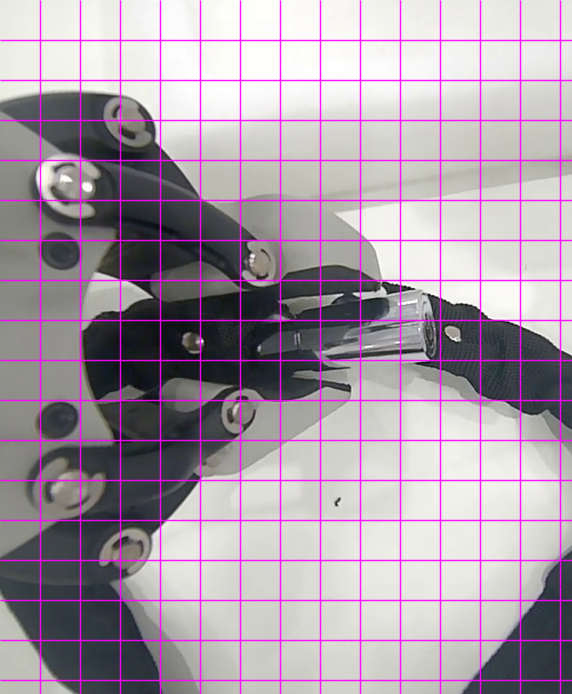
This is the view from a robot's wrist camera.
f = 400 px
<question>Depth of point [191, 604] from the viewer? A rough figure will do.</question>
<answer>Approx. 13 centimetres.</answer>
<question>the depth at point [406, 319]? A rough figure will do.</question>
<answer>Approx. 10 centimetres.</answer>
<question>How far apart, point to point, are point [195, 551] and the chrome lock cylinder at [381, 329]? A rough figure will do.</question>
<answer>Approx. 9 centimetres.</answer>
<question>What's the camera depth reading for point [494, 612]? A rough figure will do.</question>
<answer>Approx. 12 centimetres.</answer>
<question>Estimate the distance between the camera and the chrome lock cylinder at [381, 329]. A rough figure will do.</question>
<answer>Approx. 10 centimetres.</answer>
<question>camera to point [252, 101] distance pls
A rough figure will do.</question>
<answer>Approx. 11 centimetres.</answer>
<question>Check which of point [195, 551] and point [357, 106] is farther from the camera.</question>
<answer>Point [195, 551].</answer>
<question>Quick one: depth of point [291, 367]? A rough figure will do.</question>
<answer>Approx. 11 centimetres.</answer>
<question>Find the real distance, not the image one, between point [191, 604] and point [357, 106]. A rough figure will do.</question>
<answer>Approx. 16 centimetres.</answer>
